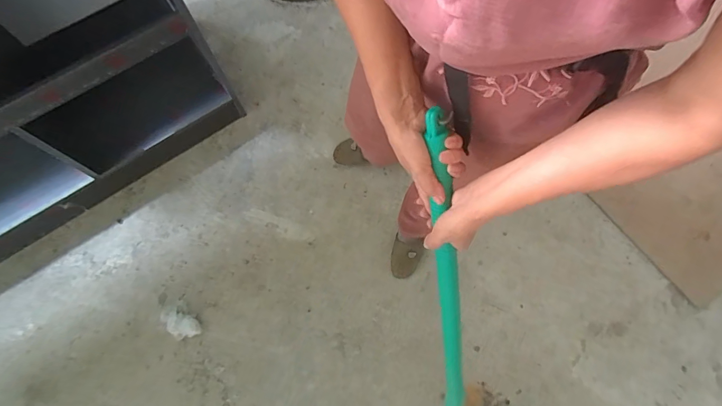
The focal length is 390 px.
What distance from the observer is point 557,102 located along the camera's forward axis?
0.38 m

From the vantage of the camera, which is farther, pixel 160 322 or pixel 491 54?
pixel 160 322

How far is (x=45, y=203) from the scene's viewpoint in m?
1.15

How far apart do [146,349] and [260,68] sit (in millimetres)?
991

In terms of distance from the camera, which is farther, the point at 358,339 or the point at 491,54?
the point at 358,339

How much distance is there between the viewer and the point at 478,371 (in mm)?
1067

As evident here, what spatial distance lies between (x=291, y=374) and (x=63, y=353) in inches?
26.40

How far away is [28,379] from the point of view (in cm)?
111.8

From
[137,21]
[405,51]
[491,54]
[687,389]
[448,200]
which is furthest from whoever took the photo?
[137,21]

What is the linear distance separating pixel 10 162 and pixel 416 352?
137.0cm

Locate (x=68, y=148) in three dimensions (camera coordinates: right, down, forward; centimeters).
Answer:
(-76.3, -14.1, 103.4)

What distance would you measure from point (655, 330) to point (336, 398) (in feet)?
3.11

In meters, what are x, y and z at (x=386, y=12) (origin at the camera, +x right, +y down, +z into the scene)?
(0.025, -0.185, 0.377)

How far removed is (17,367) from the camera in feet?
3.70

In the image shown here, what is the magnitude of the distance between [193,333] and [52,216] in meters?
0.57

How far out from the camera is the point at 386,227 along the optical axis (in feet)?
3.96

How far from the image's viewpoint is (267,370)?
1.09m

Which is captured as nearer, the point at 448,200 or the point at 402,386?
the point at 448,200

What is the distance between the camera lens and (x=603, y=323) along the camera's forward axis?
1097mm

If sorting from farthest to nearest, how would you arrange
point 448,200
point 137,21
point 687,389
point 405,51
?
point 137,21
point 687,389
point 448,200
point 405,51

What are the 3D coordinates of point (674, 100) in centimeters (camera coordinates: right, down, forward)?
(22.2, -7.2, 26.9)

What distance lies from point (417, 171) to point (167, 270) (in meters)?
1.03

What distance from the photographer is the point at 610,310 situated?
111.2cm
